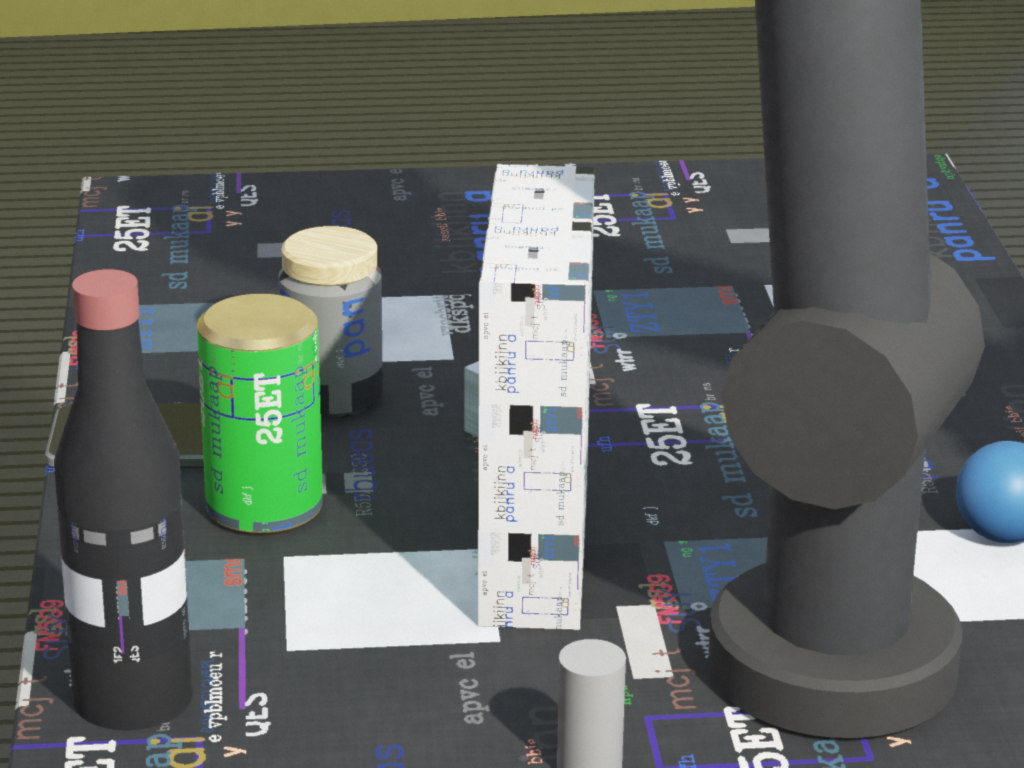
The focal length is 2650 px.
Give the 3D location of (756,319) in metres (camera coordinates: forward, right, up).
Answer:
(1.736, 0.160, 0.042)

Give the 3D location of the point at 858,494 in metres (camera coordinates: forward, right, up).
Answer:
(1.253, 0.164, -0.052)

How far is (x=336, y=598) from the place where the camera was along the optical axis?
1.427m

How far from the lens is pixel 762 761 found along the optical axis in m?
1.298

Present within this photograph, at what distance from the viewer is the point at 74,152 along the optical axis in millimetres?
4029

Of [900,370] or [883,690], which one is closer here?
[900,370]

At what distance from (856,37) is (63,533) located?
1.459ft

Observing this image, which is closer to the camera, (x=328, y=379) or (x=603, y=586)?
(x=603, y=586)

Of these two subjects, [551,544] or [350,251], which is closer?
[551,544]

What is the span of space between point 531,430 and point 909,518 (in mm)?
195

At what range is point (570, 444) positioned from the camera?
53.14 inches

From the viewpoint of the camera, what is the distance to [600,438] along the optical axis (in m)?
1.589

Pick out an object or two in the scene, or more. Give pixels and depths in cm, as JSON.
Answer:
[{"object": "cylinder", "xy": [591, 705], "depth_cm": 125.7}, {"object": "bottle", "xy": [120, 523], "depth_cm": 126.2}]

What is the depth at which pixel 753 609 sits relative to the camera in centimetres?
135.6

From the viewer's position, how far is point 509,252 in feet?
4.394

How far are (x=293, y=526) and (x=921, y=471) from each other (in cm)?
37.6

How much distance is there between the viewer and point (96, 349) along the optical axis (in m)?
1.237

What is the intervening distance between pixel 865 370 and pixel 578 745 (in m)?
0.227
